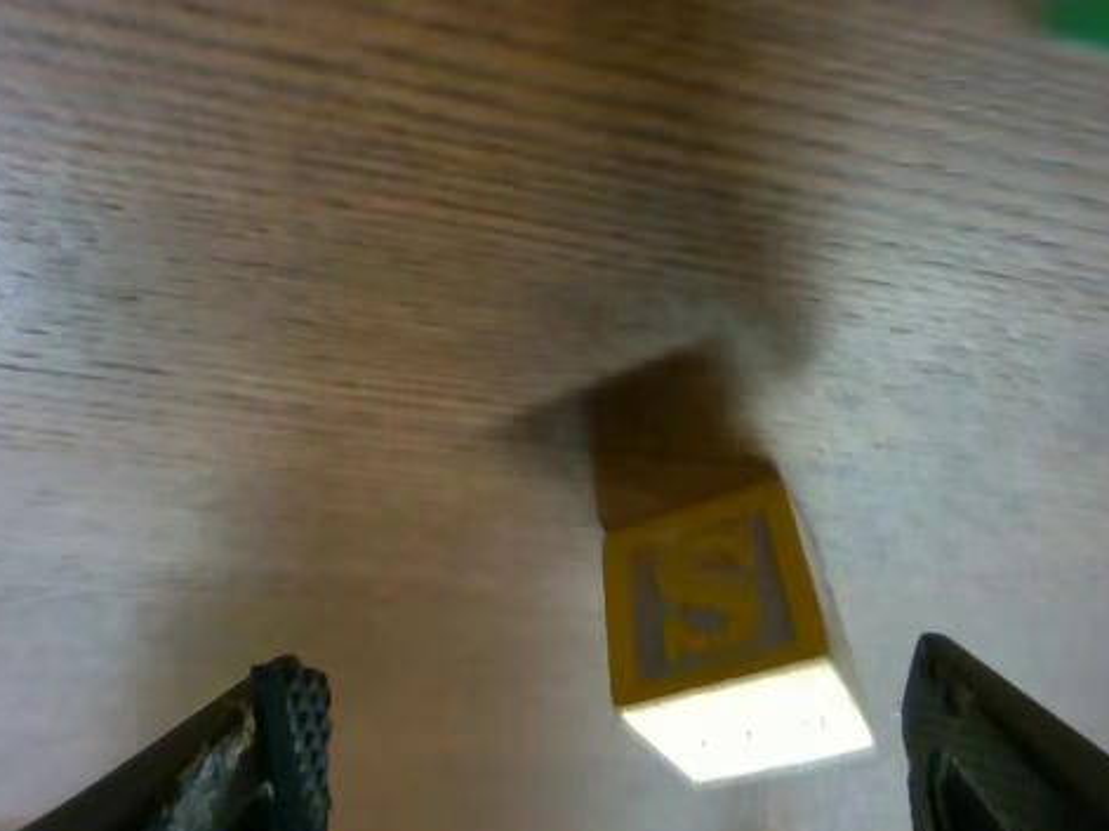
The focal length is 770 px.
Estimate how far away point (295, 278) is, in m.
0.087
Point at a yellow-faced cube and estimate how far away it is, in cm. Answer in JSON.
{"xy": [726, 683], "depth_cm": 9.6}
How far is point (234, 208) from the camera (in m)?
0.080
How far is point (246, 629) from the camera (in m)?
0.140
